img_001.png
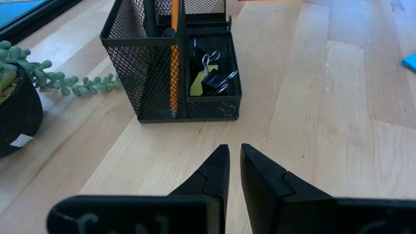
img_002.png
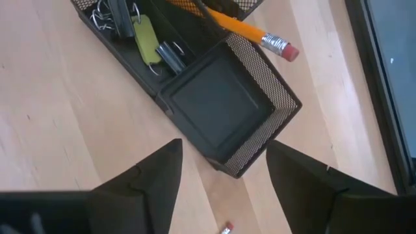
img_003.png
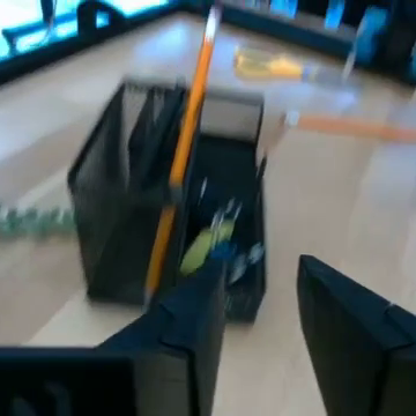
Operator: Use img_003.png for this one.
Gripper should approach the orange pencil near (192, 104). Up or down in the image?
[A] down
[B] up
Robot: [B] up
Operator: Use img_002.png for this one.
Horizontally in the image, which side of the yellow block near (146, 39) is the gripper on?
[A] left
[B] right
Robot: [B] right
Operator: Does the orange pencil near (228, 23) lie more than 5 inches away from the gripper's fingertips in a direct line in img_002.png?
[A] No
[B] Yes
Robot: [A] No
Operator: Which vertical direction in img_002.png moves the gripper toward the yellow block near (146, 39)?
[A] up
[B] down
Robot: [A] up
